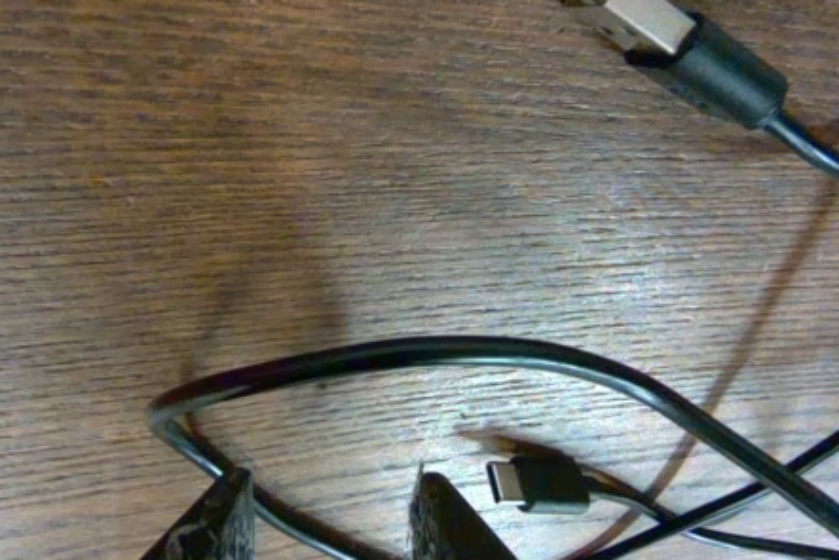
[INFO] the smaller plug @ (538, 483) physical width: 0.4 inches
